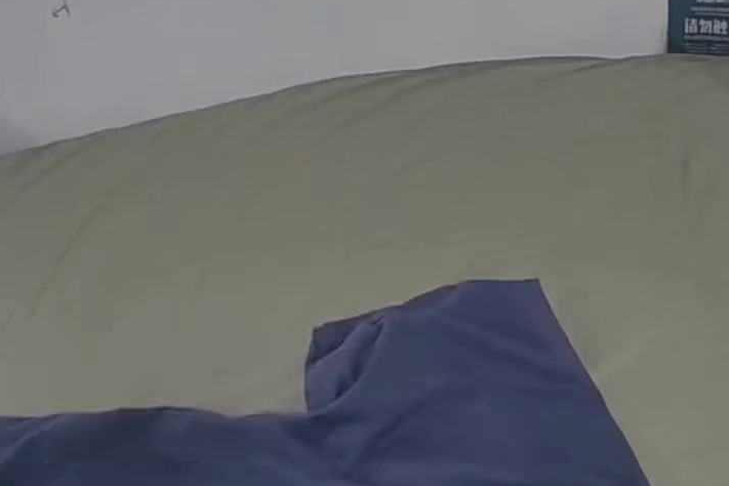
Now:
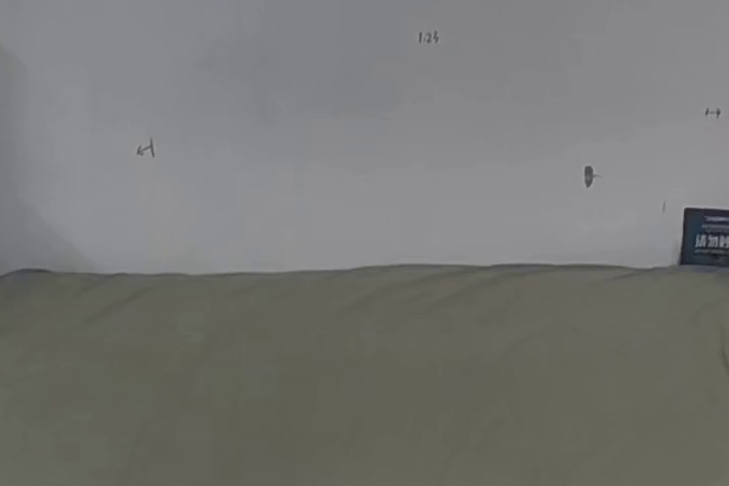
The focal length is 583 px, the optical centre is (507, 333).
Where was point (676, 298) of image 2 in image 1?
[646, 94]
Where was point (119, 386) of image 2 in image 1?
[5, 273]
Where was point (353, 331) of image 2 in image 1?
[245, 165]
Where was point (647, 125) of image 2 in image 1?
out of view
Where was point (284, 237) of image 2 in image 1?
[212, 69]
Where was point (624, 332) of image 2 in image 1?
[565, 135]
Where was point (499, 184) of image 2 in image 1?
out of view
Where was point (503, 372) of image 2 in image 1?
[394, 197]
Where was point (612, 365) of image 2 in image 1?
[534, 178]
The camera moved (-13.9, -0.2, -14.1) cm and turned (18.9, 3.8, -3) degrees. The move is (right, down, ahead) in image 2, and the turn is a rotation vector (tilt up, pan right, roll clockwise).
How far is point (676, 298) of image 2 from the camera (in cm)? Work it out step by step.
Same point in image 1: (646, 94)
Lens distortion: too large to triangulate
Estimated depth ~ 97.2 cm
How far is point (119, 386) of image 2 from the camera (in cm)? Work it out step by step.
Same point in image 1: (5, 273)
Lens distortion: too large to triangulate
Estimated depth ~ 61.5 cm
